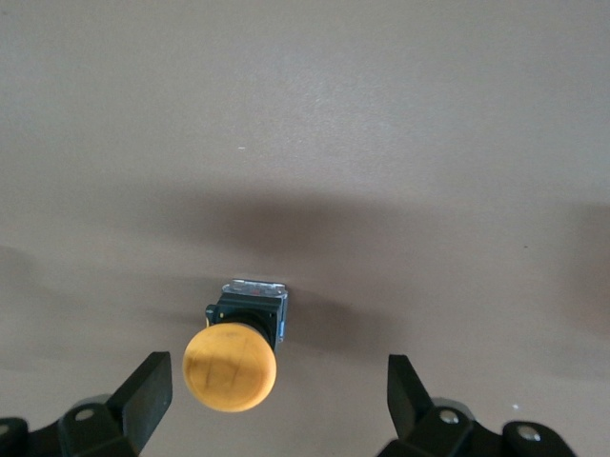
Not the pixel distance, the real one: how far is pixel 504,24 from the yellow button at 231,366? Answer in a sentence.
Answer: The real-world distance between pixel 504,24 and the yellow button at 231,366 is approximately 0.225 m.
What's the z-distance of the yellow button at 231,366 from the camera? Answer in a sentence.
Answer: Along the camera's viewing axis, the yellow button at 231,366 is 0.148 m out.
Does pixel 50,390 or pixel 279,29 sit farther from the camera? Answer in a sentence.
Answer: Between pixel 50,390 and pixel 279,29, the one lying at greater depth is pixel 50,390.
In the actual world, pixel 553,263 is how far from pixel 2,176? Answer in a sentence.
Answer: The estimated distance from pixel 2,176 to pixel 553,263 is 0.334 m.
how far away is pixel 2,176 from the camera in this shot
Answer in a sentence.
Answer: The image puts pixel 2,176 at a depth of 0.216 m.
Given pixel 264,425 and pixel 504,24, return the one farther from the camera. Answer in a sentence.
Answer: For pixel 264,425 versus pixel 504,24, the deeper object is pixel 264,425.
Pixel 279,29 to pixel 264,425, how far? Answer in a sentence.
Answer: Between pixel 279,29 and pixel 264,425, the distance is 0.242 m.
